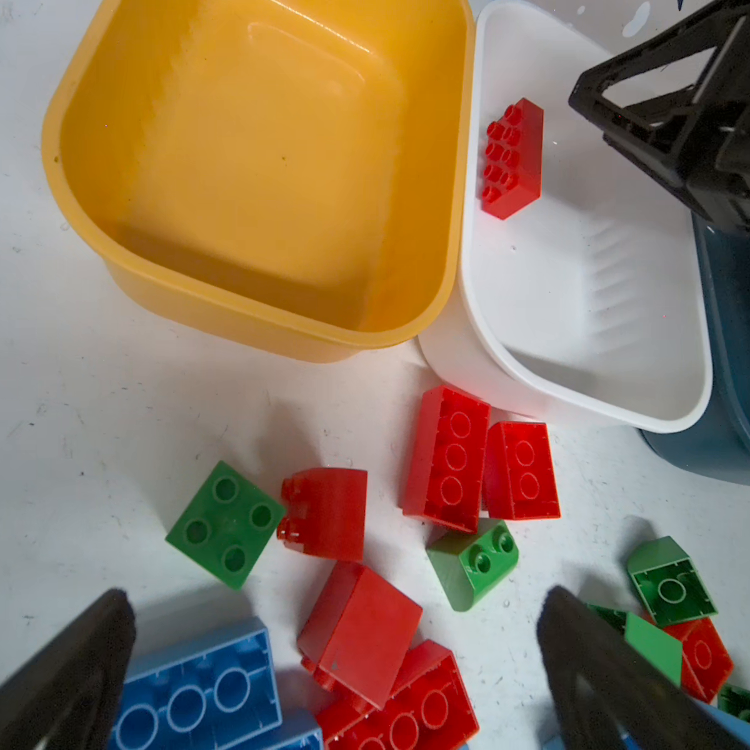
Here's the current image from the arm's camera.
> Would an on-camera flash light the green square brick at (670,589) less strongly than the blue brick at (200,691)?
Options: no | yes
yes
> Reading the image from its right edge, does the green square brick at (670,589) come later than the blue brick at (200,691)?
Options: no | yes
no
> After a pan to centre the yellow container at (254,144) that stops halfway, on which side of centre does the yellow container at (254,144) remain, left or right?
Options: right | left
left
> Facing the camera, which way do I nudge the blue brick at (200,691) so it gets nearer the green square brick at (670,589), my right or left?
Options: left | right
left
